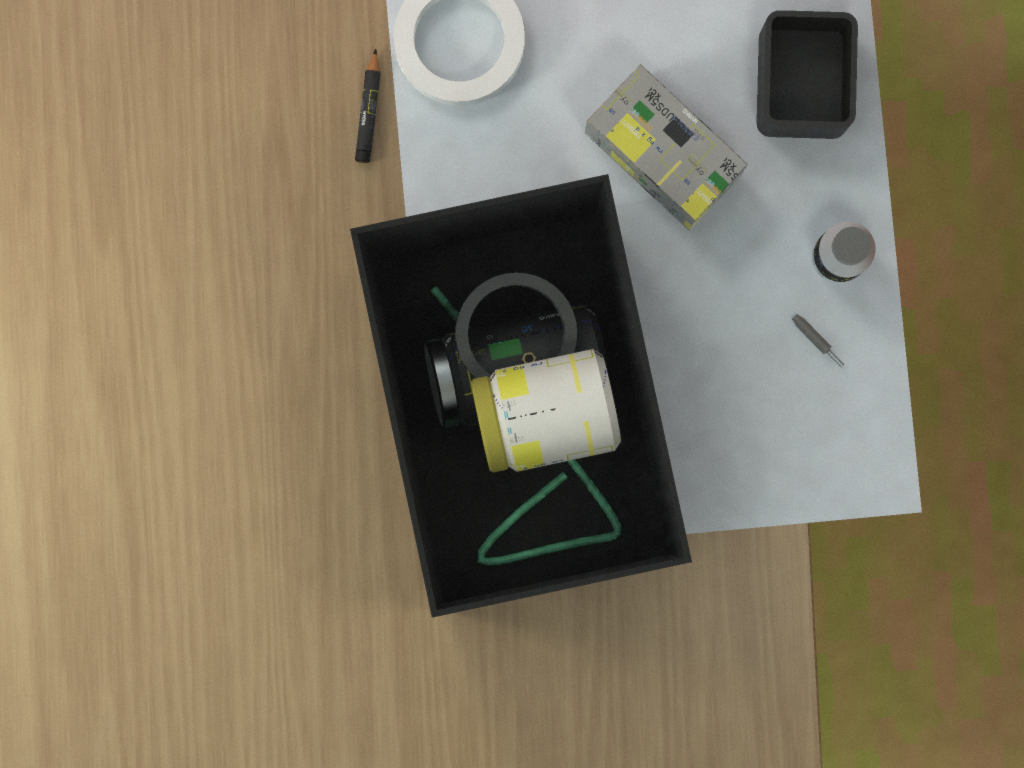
Query: What depth would a depth sensor at the camera report for the jar located at 546,412?
Result: 209cm
Query: Judge whether the bottle located at 843,252 lies more than 100cm away from the camera.
Result: Yes
Query: What is the depth value of the marker located at 368,111?
Result: 231cm
Query: Work out how far the surface at 598,421 is from the camera's viewpoint.
Result: 209cm
Query: camera to the surface at 364,345 distance pls
Result: 232cm
Query: Say the depth of the surface at 187,664.
Result: 230cm
Query: Quick one: depth of the surface at 129,75?
Result: 233cm
